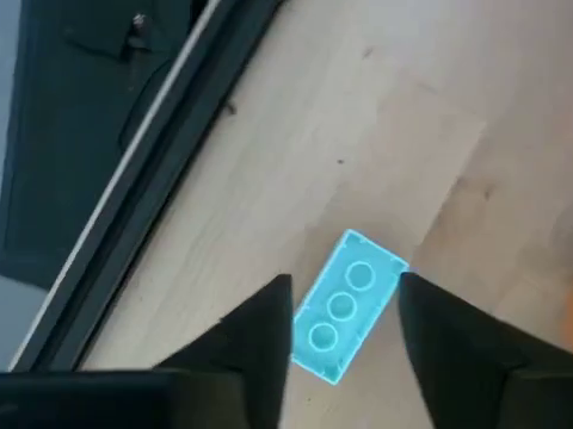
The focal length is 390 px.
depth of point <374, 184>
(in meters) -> 0.177 meters
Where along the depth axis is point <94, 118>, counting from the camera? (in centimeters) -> 53.7 centimeters
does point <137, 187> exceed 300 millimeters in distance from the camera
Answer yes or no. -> no
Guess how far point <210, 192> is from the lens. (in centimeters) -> 18.0 centimeters
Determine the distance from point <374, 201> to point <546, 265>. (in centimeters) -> 8.6 centimeters
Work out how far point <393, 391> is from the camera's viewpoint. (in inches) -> 7.0 inches
